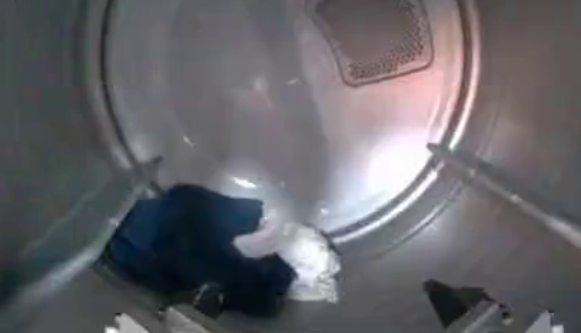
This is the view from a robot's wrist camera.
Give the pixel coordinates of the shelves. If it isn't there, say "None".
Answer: None
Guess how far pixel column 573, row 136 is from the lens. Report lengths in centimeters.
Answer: 4.4 cm
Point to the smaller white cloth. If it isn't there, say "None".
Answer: column 304, row 259
